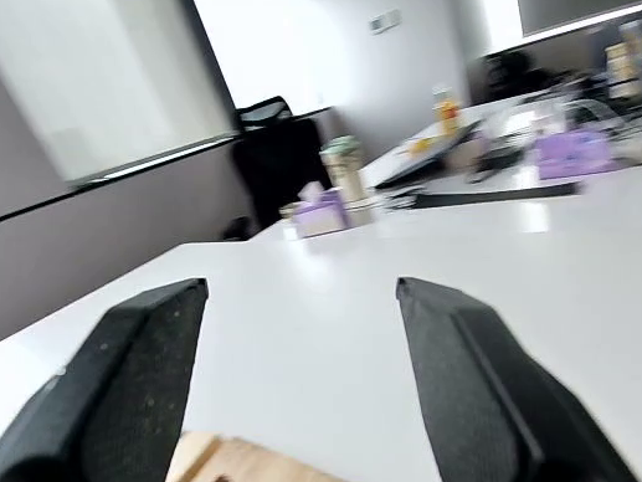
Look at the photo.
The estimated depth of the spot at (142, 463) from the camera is 6.3 cm.
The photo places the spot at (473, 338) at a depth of 6.4 cm.
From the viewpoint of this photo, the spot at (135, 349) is 6.3 cm away.
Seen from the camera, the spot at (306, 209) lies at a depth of 78.3 cm.
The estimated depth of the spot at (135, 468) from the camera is 6.1 cm.
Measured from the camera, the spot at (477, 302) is 7.5 cm away.
